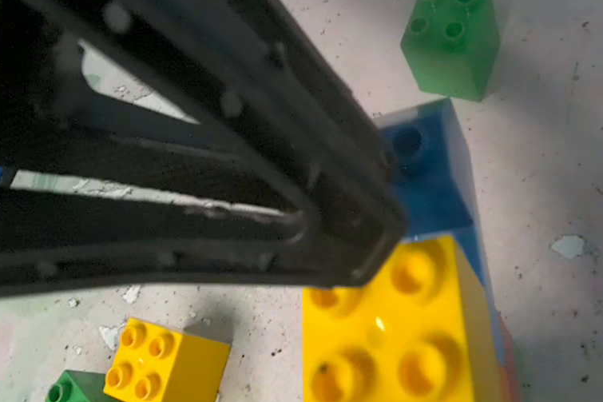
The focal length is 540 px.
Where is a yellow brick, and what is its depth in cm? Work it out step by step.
Pixel: (167, 367)
Edges: (114, 358), (218, 387)
Size in pixels = √((218 − 114)² + (387 − 358)²) = 108 px
Physical size ≈ 4.8 cm
Distance from the camera = focal length × physical size ÷ size in pixels = 540 × 4.8 ÷ 108 = 24.0 cm
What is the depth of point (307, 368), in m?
0.103
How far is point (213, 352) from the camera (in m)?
0.253
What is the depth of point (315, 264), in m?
0.082
